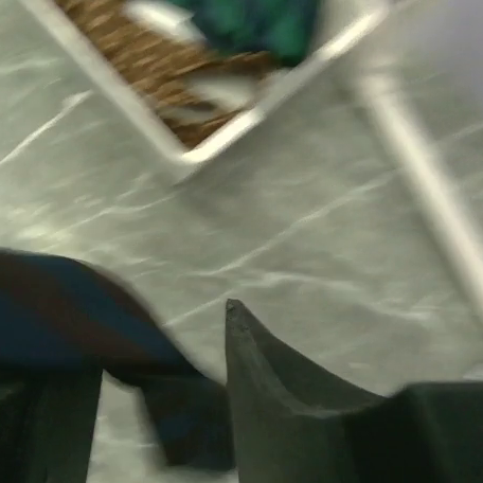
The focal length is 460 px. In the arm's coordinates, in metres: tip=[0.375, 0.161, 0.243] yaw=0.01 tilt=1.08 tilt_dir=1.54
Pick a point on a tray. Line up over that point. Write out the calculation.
Tray: pixel (347, 29)
Going straight down, the gripper lands at: (158, 335)
Error right in the picture ≈ 0.146 m
Error up in the picture ≈ 0.236 m
Picture right, in the arm's axes = (cos(yaw), sin(yaw)) = (cos(0.01), sin(0.01)) = (1.000, 0.010)
Picture up, in the arm's axes = (-sin(yaw), cos(yaw)) = (-0.010, 1.000)
Move = error right · picture right + error up · picture up = 0.146 · (1.000, 0.010) + 0.236 · (-0.010, 1.000) = (0.144, 0.237) m
Target = tip + move = (0.375, 0.161) + (0.144, 0.237) = (0.519, 0.398) m
Length of the move = √(0.144² + 0.237²) = 0.277 m
Lined up before moving (within 0.02 m)? 0.277 ≥ 0.02, so no
